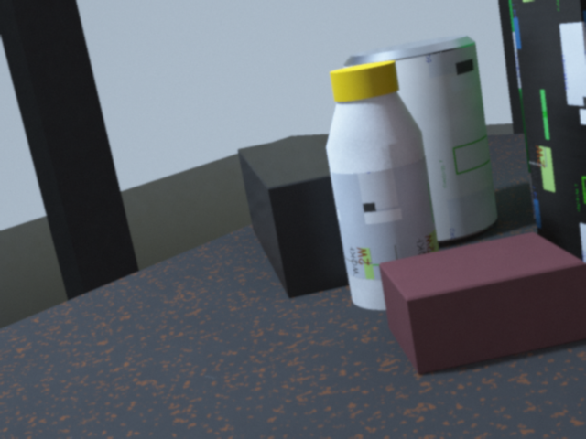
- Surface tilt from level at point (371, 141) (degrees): 67
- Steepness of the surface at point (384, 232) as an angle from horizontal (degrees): 90
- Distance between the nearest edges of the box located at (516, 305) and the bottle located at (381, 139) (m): 0.022
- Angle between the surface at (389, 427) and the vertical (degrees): 90
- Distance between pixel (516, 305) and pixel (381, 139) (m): 0.097
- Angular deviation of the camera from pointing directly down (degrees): 77
